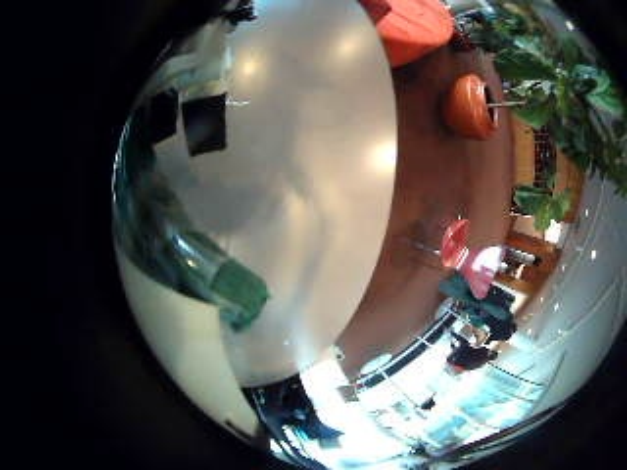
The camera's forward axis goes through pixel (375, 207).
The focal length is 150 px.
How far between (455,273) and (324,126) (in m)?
2.647

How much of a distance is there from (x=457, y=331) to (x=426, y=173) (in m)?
3.319

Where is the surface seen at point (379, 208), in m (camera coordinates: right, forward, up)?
(0.003, 0.174, -0.002)

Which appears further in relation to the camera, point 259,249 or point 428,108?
point 428,108

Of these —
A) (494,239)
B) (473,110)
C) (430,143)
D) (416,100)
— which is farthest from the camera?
(494,239)

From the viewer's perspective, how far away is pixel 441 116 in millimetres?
1272

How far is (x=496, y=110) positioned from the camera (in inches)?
41.20

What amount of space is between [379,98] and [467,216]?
231.2 cm

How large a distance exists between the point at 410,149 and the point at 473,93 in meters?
0.724

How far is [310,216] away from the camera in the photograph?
132 mm

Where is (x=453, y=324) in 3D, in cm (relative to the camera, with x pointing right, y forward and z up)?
(164.4, 236.5, -249.9)

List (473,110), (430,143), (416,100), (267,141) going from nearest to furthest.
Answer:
(267,141) → (473,110) → (416,100) → (430,143)

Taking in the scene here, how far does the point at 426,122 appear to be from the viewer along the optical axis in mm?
1175

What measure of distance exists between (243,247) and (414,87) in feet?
4.908

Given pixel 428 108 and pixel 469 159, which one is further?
pixel 469 159

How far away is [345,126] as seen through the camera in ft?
0.432

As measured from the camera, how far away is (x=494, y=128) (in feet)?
3.425

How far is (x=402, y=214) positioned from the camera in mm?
1247

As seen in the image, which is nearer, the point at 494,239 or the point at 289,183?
the point at 289,183

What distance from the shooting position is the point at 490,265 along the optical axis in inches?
36.88

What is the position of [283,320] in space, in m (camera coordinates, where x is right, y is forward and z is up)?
(-0.114, 0.130, -0.137)

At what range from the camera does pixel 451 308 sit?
256.5 cm

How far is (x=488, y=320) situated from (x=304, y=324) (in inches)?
98.08
